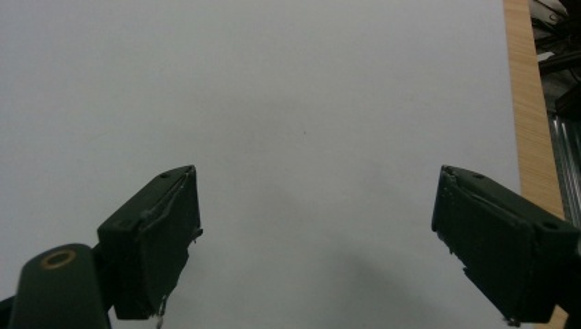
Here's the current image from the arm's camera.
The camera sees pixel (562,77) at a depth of 1295 mm.
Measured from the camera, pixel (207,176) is 143 mm away.
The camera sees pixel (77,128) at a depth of 148 mm.
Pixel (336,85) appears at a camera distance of 180 mm.
